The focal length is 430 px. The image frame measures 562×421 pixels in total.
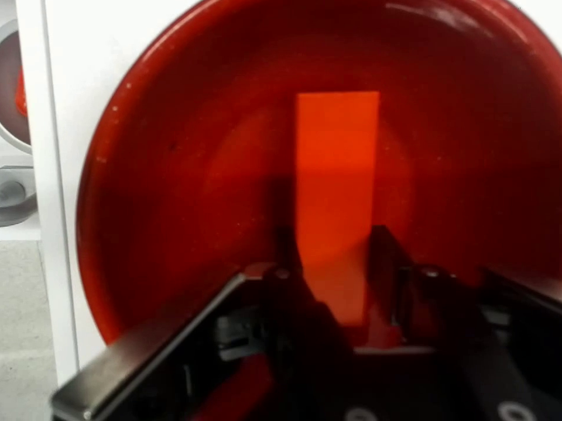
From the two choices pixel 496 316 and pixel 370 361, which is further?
pixel 496 316

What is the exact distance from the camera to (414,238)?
0.548 feet

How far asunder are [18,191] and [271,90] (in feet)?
1.549

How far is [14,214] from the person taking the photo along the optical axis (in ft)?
1.329

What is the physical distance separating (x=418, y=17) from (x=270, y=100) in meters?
0.056

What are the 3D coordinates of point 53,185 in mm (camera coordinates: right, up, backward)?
(-89, 10, -164)

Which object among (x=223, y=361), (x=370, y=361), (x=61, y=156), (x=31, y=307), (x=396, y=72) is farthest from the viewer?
(x=31, y=307)

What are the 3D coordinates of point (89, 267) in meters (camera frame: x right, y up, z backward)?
(-0.059, -0.018, -0.129)

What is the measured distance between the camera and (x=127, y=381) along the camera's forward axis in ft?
0.275

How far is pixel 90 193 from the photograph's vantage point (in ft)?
0.405

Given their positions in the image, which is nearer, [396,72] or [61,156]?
[396,72]

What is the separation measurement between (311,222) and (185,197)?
0.154 feet

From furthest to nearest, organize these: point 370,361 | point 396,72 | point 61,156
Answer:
point 61,156
point 396,72
point 370,361

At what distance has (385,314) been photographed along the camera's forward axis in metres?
0.154

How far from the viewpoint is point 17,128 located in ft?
1.690

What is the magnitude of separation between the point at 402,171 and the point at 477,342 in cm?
8.4

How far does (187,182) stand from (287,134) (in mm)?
42

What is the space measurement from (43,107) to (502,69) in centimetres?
15.5

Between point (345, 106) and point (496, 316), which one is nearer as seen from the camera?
point (496, 316)

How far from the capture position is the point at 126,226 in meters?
0.138

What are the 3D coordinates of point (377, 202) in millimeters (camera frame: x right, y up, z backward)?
(37, 3, -168)

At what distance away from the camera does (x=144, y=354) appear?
0.299 ft

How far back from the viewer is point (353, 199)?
0.511 ft
